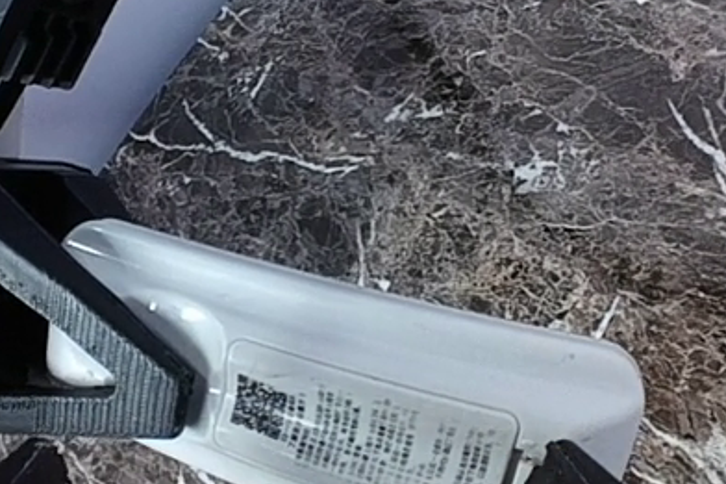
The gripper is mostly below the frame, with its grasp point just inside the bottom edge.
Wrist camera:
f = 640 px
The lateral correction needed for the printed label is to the right.
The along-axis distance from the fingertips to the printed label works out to 9 mm.
